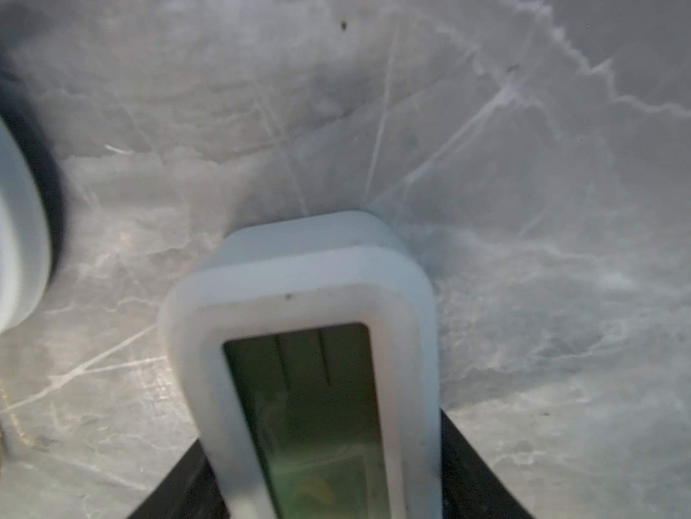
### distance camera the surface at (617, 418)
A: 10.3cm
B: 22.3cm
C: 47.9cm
A

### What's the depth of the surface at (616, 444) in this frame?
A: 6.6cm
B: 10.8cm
B

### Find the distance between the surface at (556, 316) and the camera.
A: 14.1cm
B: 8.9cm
B

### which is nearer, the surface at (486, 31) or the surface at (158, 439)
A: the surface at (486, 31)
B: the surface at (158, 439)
A

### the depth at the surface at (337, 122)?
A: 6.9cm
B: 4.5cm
A

